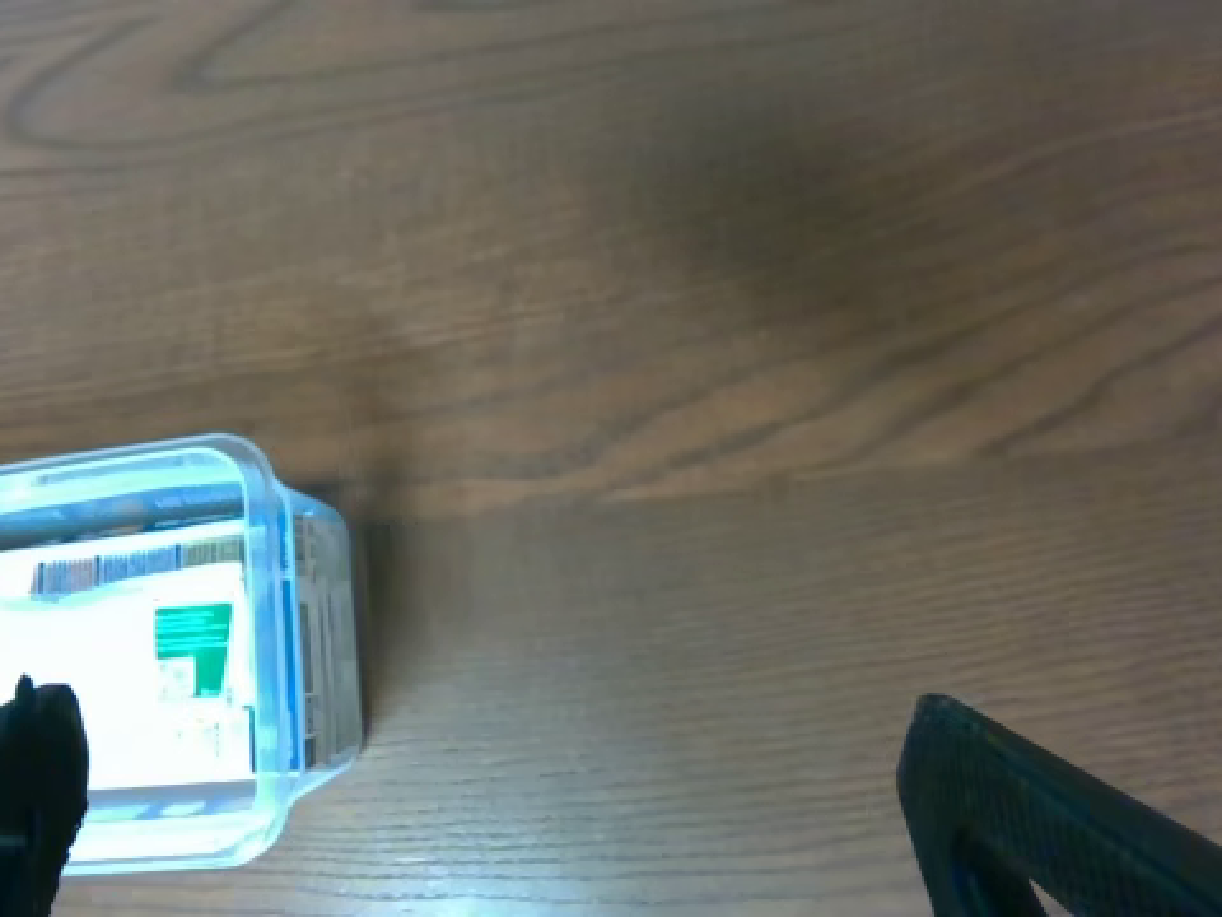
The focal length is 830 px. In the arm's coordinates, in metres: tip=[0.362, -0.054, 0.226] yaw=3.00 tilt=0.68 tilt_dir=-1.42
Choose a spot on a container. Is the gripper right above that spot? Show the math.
Container: pixel (197, 824)
Spot straight below the gripper: (632, 673)
Gap right in the image ≈ -0.143 m
Gap up in the image ≈ -0.050 m
Image right, in the arm's axes = (cos(yaw), sin(yaw)) = (cos(3.00), sin(3.00)) = (-0.990, 0.141)
Image up, in the arm's axes = (-sin(yaw), cos(yaw)) = (-0.141, -0.990)
Move = gap right × image right + gap up × image up = -0.143 × (-0.990, 0.141) + (-0.050) × (-0.141, -0.990) = (0.149, 0.029) m
Target = tip + move = (0.362, -0.054) + (0.149, 0.029) = (0.511, -0.025) m
Length of the move = √(0.149² + 0.029²) = 0.152 m
Lined up (within 0.02 m)? 0.152 ≥ 0.02, so no
